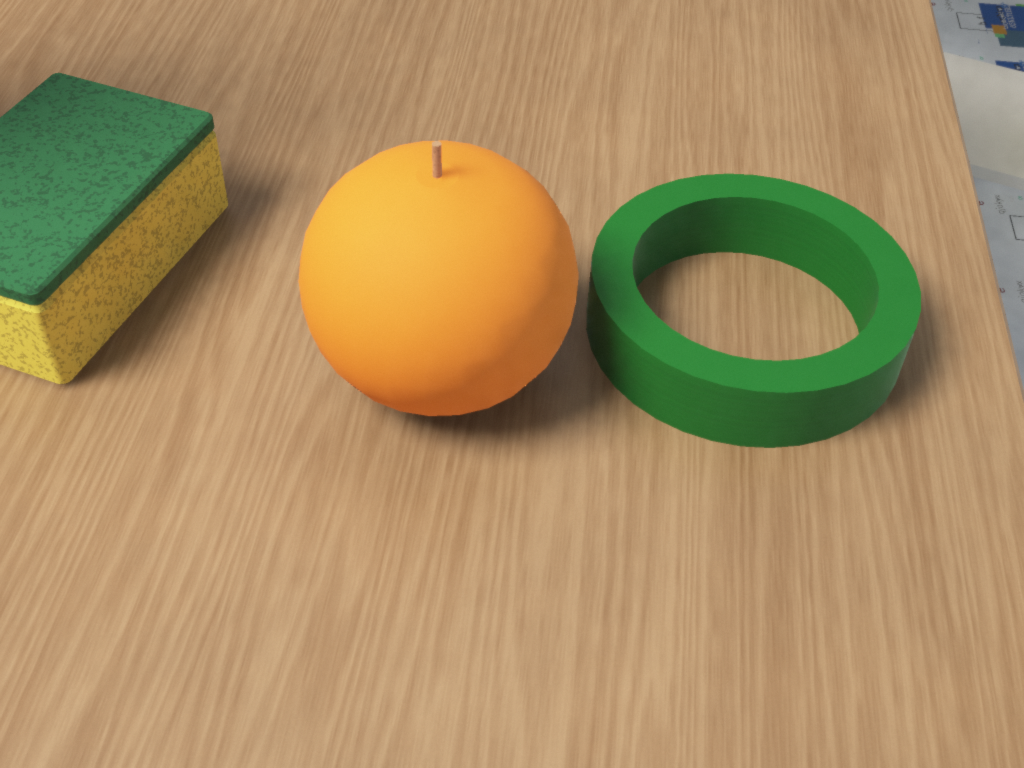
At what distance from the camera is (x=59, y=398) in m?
0.366

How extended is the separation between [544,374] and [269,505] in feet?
0.309

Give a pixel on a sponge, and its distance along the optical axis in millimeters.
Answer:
(94,214), 365 millimeters

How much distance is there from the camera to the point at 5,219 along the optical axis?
0.362 meters

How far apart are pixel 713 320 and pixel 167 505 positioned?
0.180 m

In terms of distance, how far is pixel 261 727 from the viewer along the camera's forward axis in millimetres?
295

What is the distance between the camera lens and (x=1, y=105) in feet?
1.540

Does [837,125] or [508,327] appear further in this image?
[837,125]

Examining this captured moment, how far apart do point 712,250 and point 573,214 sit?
51mm

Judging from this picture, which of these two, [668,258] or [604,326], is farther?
[668,258]

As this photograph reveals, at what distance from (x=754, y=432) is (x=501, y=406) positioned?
0.248 feet

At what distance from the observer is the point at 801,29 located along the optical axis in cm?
52.4

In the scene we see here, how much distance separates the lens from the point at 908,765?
29.3 cm

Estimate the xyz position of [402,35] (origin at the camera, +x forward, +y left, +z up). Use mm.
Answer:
(512, 46, 146)

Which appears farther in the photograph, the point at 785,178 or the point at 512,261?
the point at 785,178

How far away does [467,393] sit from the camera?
332 millimetres

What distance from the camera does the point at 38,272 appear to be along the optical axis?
346mm

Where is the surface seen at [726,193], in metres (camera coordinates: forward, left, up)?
(0.405, -0.071, 0.063)
